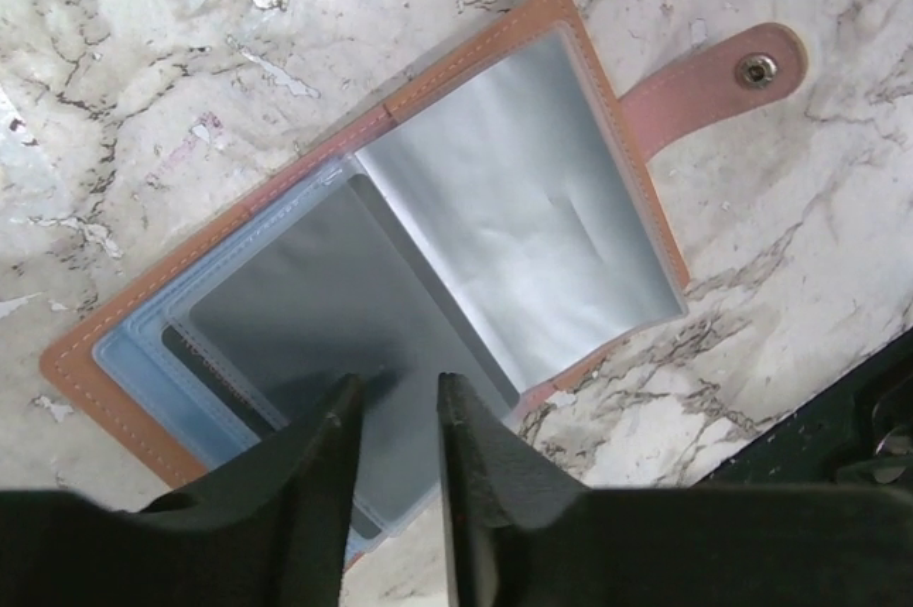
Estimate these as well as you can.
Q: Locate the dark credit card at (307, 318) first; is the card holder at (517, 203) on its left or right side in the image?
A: right
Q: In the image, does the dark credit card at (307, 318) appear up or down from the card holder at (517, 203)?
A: down
